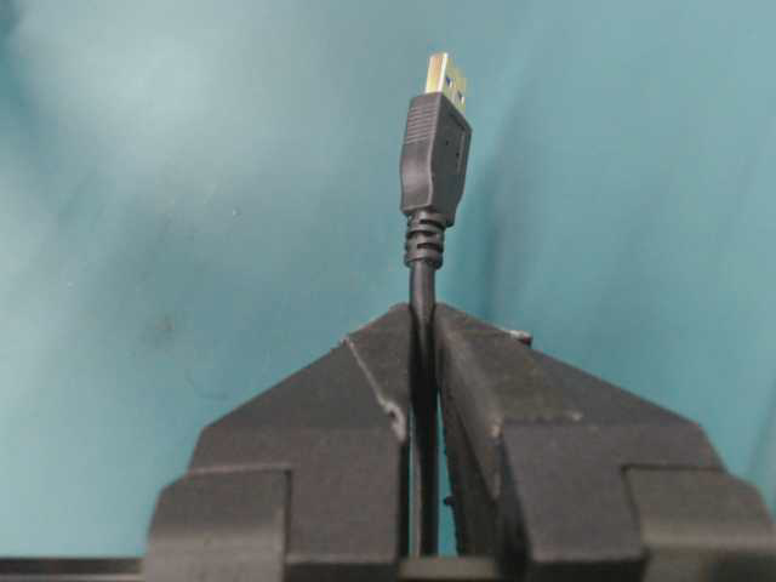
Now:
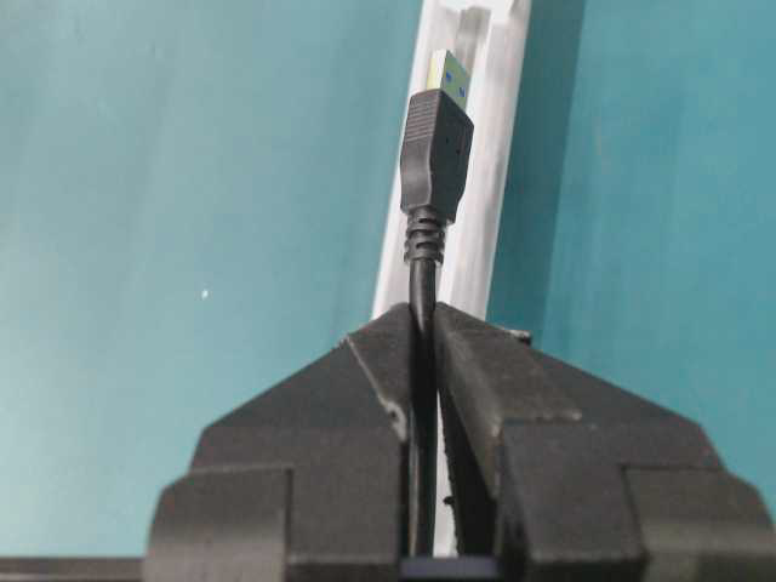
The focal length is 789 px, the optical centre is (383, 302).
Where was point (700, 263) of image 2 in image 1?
out of view
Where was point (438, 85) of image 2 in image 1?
moved
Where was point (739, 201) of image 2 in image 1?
out of view
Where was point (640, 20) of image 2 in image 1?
out of view
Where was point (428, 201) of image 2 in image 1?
moved
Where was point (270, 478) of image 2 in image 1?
on the gripper
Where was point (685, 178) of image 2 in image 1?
out of view
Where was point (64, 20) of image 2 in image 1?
hidden
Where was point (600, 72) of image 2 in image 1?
out of view
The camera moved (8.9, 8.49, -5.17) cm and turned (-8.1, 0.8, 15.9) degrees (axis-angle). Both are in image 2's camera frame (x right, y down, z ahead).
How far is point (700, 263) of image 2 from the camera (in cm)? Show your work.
In image 1: out of view, so can't triangulate
Estimated depth ≈ 23.6 cm
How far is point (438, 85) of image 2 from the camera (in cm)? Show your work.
In image 1: it moved, so can't triangulate
Estimated depth ≈ 16.5 cm
